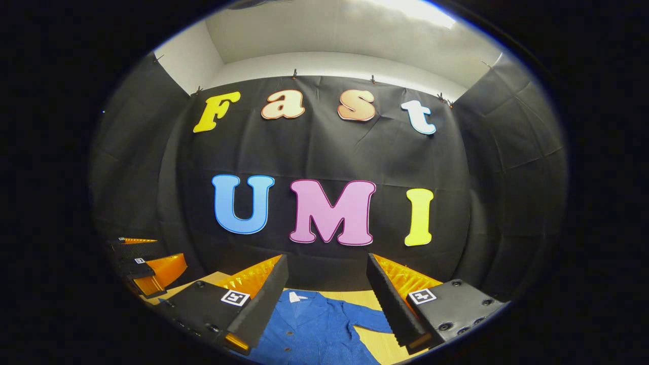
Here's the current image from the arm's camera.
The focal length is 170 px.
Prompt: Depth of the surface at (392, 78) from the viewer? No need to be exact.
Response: 0.92m

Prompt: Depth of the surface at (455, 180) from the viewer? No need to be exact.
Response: 0.70m

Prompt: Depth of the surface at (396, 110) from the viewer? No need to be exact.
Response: 0.79m

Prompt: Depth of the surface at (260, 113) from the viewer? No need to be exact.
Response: 0.75m

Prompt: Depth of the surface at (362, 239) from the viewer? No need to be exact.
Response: 0.66m

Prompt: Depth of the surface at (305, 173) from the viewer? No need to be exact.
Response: 0.72m

